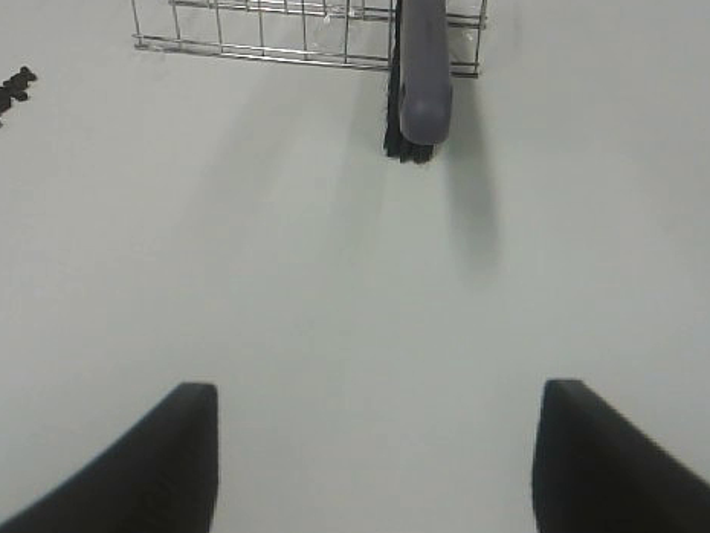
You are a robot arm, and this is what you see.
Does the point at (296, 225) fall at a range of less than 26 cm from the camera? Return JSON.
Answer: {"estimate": false}
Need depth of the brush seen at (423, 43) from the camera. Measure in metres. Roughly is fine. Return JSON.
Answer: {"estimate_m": 0.42}
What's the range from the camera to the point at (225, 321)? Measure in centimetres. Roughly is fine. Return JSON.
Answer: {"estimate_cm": 45}
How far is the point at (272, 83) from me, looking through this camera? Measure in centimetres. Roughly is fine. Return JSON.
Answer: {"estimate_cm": 62}
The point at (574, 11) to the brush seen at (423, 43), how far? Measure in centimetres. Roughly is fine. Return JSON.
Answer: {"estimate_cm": 34}
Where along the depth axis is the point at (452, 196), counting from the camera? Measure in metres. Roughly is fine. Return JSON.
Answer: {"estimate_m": 0.53}
